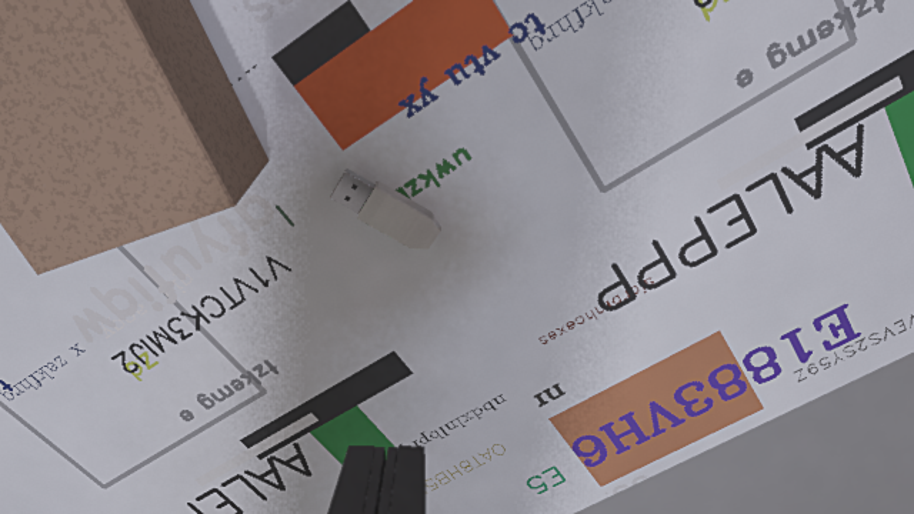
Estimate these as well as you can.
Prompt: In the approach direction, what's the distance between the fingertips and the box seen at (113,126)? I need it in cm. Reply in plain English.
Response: To be level with the box seen at (113,126), the gripper must still advance 5.9 cm.

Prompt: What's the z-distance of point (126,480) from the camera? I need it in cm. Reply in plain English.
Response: The scene depth at point (126,480) is 30.7 cm.

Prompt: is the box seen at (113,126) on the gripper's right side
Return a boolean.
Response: false

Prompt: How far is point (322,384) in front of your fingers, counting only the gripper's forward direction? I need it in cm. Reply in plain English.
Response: To be level with point (322,384), the gripper must still advance 10.8 cm.

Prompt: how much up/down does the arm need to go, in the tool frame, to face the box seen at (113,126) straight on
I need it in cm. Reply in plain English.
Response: The up/down move of the end effector in its own frame that lines it up with the box seen at (113,126) is 7.2 cm up.

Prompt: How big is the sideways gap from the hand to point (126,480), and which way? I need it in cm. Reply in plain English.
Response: The lateral move that lines the hand up with point (126,480) is 13.8 cm to the left.

